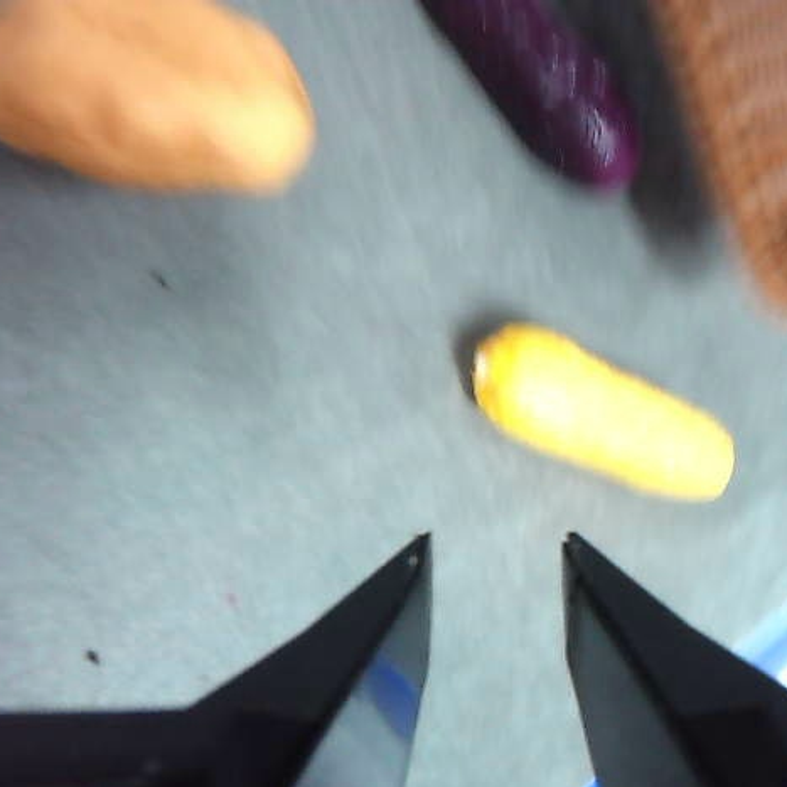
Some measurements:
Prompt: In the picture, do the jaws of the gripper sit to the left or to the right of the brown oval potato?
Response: right

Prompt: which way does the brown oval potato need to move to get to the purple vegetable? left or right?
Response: right

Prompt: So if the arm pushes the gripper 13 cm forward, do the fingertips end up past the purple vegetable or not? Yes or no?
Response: no

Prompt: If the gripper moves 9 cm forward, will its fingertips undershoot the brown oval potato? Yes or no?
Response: yes

